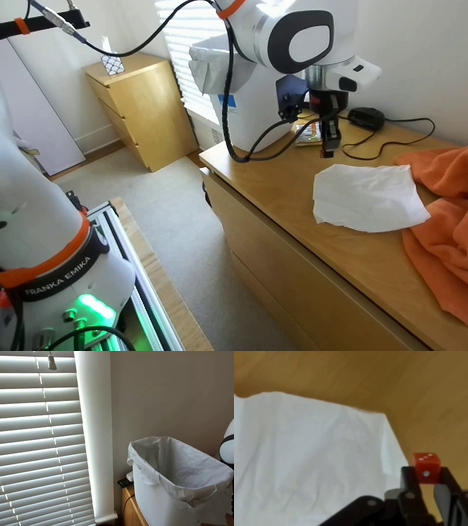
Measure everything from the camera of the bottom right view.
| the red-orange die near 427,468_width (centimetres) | 1.5 |
